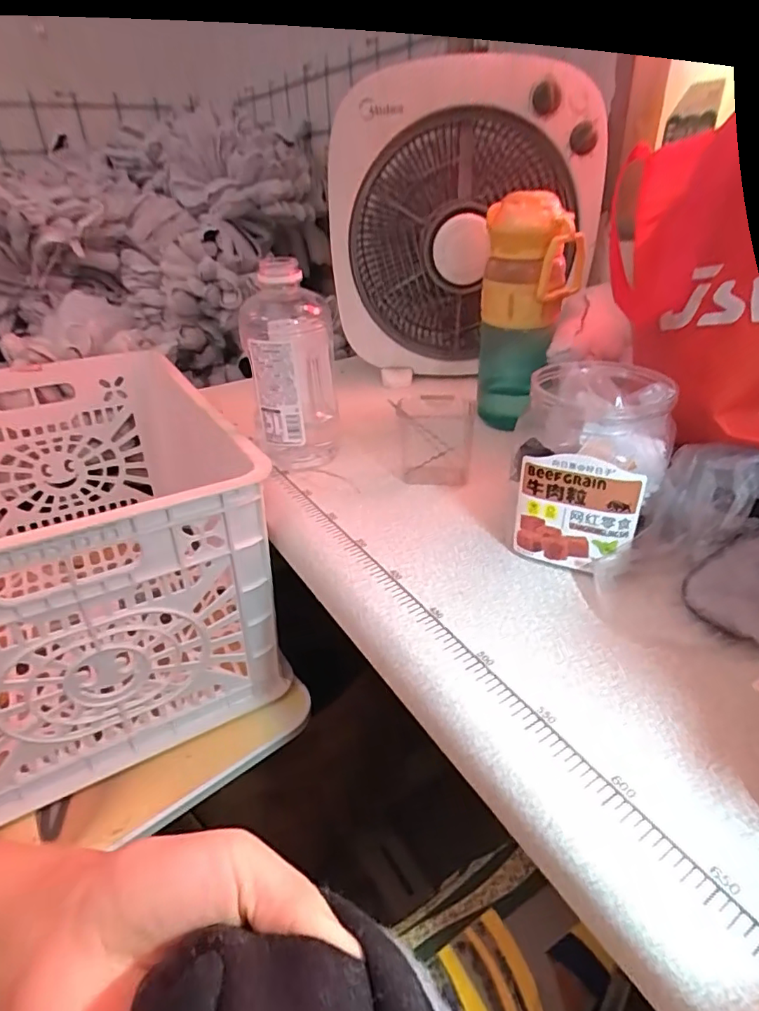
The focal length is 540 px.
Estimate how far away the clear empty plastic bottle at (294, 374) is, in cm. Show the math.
Edges: (281, 257), (294, 468)
Physical size ≈ 21.4 cm
Apparent size = sqrt((294 - 281)^2 + (468 - 257)^2) = 211 px
Distance from the camera = focal length * physical size / apparent size = 540 * 21.4 / 211 = 54.8 cm
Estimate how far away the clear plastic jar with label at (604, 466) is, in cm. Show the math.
Edges: (591, 361), (591, 571)
Physical size ≈ 15.8 cm
Apparent size = 571 - 361 = 210 px
Distance from the camera = focal length * physical size / apparent size = 540 * 15.8 / 210 = 40.6 cm
